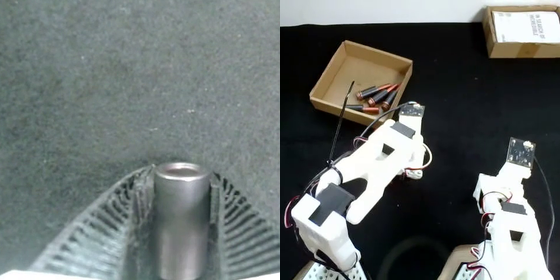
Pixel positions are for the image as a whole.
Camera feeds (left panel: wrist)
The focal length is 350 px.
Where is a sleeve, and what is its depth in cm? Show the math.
Location: (180, 227)
Edges: (156, 222), (209, 222)
Size in pixels = 209 - 156 = 53 px
Physical size ~ 1.7 cm
Distance = focal length * physical size / size in pixels = 350 * 1.7 / 53 = 11.2 cm
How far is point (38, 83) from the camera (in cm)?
14.2
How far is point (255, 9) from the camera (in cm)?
13.7
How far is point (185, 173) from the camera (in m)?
0.114
